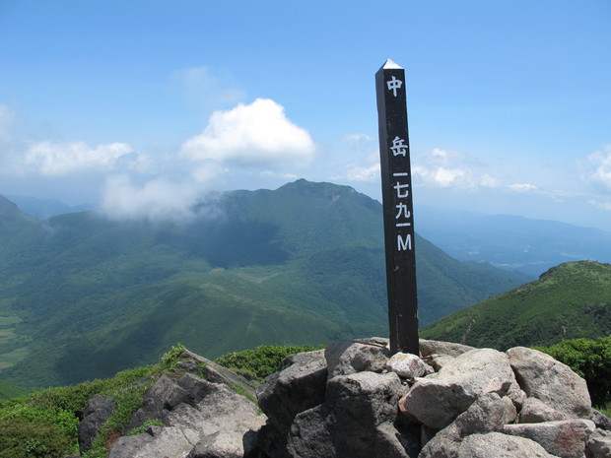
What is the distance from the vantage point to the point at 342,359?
1052cm

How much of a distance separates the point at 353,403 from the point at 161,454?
20.0 feet

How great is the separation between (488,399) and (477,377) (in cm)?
74

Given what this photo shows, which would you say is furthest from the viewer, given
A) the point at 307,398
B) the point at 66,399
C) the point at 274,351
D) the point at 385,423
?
the point at 274,351

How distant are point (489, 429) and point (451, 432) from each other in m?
0.63

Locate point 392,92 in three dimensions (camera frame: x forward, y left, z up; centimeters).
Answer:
(1162, -226, 355)

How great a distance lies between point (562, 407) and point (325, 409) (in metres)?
4.96

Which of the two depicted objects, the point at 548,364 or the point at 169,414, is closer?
the point at 548,364

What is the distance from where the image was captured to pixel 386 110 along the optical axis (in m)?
11.6

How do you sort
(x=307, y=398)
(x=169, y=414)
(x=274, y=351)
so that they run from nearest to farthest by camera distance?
(x=307, y=398), (x=169, y=414), (x=274, y=351)

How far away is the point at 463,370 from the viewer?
363 inches

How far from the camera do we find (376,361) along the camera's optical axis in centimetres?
1071

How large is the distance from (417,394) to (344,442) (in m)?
1.82

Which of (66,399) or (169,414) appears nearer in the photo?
(169,414)

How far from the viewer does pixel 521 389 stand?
32.2 ft

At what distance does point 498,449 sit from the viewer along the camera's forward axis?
7016mm

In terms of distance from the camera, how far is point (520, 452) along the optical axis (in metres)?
6.95

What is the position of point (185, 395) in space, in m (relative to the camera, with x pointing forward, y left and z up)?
(15.16, 4.04, -5.62)

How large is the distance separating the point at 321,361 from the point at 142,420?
681 centimetres

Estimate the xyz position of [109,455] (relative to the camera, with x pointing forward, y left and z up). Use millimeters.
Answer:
(11602, 5053, -5855)

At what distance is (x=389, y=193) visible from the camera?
11586mm

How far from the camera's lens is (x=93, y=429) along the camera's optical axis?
48.7 feet
